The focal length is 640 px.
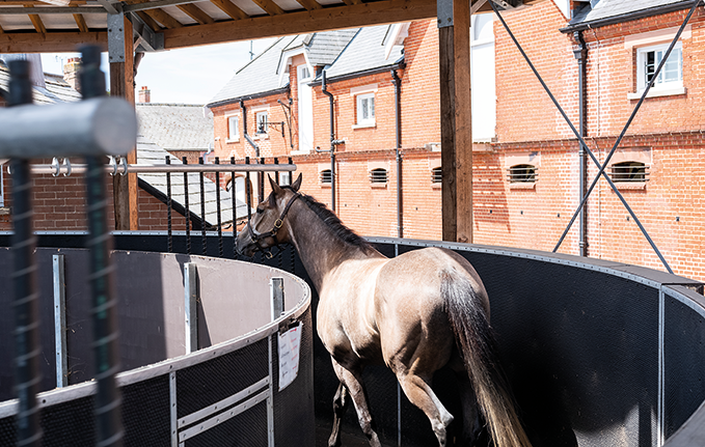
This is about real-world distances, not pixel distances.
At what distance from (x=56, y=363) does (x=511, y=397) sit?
404 cm

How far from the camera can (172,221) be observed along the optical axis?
10.9 metres

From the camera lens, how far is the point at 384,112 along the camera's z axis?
21688mm

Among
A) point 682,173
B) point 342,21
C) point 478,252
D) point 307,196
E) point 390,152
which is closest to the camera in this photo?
point 478,252

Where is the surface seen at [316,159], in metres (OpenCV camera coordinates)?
(-1.43, -2.53, 25.00)

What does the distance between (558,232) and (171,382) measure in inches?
607

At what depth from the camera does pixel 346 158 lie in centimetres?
2352

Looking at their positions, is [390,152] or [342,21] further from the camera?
[390,152]

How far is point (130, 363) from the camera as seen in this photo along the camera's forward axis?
554 centimetres

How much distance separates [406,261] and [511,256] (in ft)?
2.83

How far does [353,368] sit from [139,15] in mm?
5347

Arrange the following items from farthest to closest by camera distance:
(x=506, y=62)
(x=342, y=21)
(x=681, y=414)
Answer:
(x=506, y=62) → (x=342, y=21) → (x=681, y=414)

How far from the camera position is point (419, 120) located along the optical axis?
20.4 meters

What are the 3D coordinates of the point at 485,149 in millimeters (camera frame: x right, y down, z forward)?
(3754, -2082, 17969)

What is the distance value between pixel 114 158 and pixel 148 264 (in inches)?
42.5

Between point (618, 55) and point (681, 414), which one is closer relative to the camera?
point (681, 414)

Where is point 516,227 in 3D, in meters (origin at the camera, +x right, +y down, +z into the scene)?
(4.54, 0.11, 17.59)

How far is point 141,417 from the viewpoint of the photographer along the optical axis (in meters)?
2.09

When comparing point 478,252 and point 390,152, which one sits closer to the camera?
point 478,252

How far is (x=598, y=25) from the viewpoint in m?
15.3

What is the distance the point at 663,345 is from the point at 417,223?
1800cm

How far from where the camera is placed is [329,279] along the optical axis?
4.98m

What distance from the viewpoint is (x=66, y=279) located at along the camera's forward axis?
18.9 feet
